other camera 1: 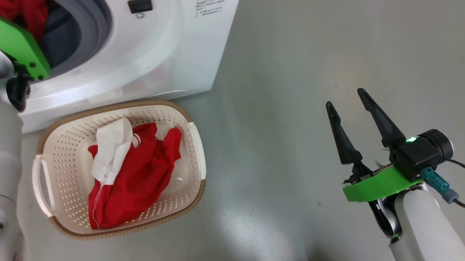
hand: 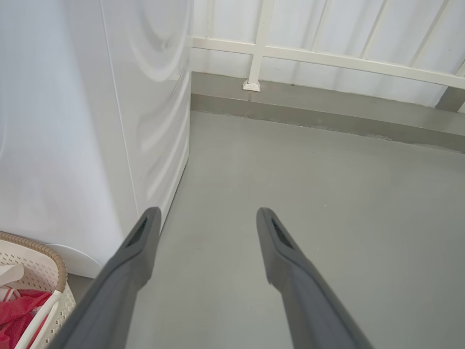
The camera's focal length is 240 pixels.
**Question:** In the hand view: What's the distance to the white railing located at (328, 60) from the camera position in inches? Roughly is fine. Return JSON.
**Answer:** {"answer_in": 41}

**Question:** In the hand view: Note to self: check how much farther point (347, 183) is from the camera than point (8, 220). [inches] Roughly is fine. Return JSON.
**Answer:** {"answer_in": 20}

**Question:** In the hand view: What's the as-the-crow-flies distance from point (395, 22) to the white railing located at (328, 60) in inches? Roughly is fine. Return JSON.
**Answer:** {"answer_in": 10}

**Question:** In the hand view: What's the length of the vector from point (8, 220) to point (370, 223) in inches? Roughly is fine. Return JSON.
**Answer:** {"answer_in": 31}

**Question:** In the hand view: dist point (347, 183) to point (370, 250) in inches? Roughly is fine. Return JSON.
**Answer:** {"answer_in": 10}

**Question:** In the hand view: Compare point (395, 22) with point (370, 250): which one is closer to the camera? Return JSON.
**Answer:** {"answer": "point (370, 250)"}

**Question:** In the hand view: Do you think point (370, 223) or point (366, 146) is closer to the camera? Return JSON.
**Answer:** {"answer": "point (370, 223)"}

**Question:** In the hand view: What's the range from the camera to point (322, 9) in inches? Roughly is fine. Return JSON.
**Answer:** {"answer_in": 39}

